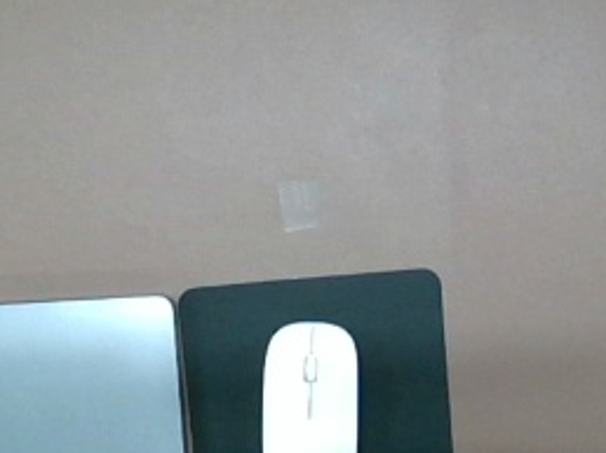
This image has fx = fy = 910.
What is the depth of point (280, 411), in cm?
56.5
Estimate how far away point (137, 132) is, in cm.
56.4
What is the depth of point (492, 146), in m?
0.555
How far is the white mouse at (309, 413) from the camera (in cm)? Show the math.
True size ≈ 5.7 cm
Endpoints: (264, 413), (355, 413)
Apparent size = 355 − 264 = 91 px
Depth = focal length × true size / apparent size = 910 × 5.7 / 91 = 57.0 cm
